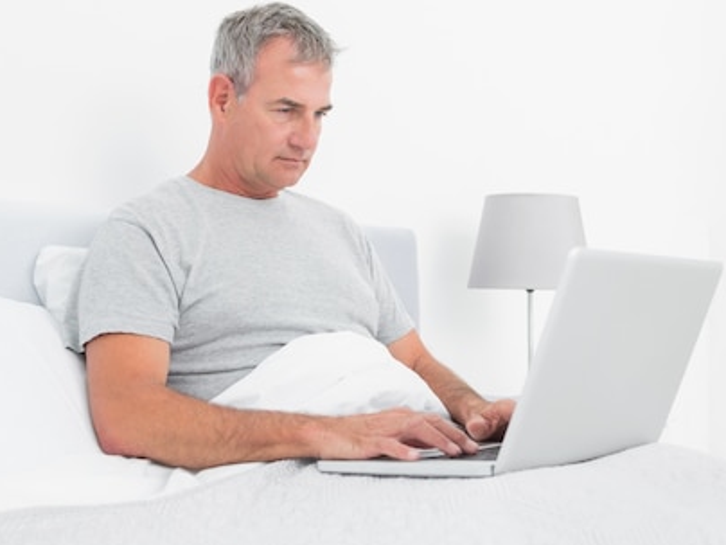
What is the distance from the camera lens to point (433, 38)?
2.95 meters

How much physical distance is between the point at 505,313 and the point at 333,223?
3.89 ft

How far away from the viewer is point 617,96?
3.48 meters

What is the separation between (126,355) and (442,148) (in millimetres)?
1556

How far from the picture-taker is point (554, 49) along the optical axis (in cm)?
330

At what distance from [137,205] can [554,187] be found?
5.80 ft

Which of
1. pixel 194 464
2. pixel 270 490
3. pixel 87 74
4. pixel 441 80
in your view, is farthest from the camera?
pixel 441 80

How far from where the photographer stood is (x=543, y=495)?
1050 millimetres

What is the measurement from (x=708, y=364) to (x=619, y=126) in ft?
2.97

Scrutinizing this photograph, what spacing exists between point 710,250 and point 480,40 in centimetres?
120

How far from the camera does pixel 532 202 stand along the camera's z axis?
9.00 feet

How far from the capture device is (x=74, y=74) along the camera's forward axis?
2.13 metres

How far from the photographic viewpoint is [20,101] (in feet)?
6.74

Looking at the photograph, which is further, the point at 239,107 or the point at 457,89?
the point at 457,89

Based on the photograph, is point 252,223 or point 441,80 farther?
point 441,80

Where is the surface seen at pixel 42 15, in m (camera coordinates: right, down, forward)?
(-0.60, -0.48, 2.09)

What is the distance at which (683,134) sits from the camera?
3.67m

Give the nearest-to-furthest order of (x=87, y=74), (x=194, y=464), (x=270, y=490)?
(x=270, y=490) → (x=194, y=464) → (x=87, y=74)

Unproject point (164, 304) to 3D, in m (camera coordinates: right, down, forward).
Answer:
(-0.30, 0.05, 1.66)

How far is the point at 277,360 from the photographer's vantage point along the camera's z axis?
5.18ft

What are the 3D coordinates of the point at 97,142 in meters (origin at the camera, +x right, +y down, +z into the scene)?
(-0.52, -0.25, 2.17)

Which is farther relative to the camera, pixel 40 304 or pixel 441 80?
pixel 441 80

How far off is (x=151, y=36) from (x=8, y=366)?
98 cm
